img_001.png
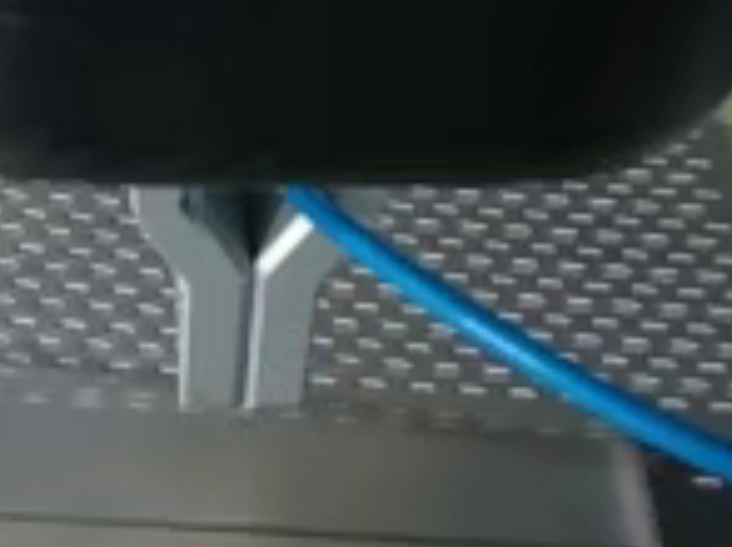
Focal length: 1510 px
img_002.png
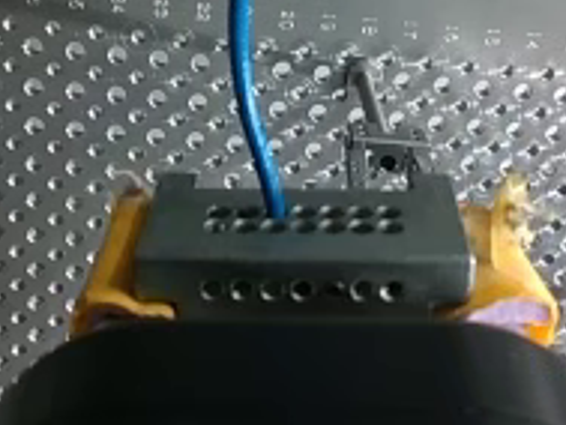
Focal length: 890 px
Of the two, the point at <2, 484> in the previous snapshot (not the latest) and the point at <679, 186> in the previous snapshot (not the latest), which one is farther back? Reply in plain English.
The point at <679, 186> in the previous snapshot (not the latest) is more distant.
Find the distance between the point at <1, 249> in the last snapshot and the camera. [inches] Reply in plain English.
18.8 inches, roughly.
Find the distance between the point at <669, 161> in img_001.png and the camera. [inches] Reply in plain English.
It's about 28.8 inches away.
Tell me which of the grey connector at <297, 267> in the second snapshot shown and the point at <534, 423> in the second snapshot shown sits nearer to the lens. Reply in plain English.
The nearer one is the point at <534, 423> in the second snapshot shown.
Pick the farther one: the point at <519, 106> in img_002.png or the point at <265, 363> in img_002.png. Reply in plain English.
The point at <519, 106> in img_002.png, I'd say.
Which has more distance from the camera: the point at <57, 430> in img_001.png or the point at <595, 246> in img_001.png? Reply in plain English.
The point at <595, 246> in img_001.png, it's more distant.
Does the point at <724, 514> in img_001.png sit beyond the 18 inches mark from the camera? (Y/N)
Y
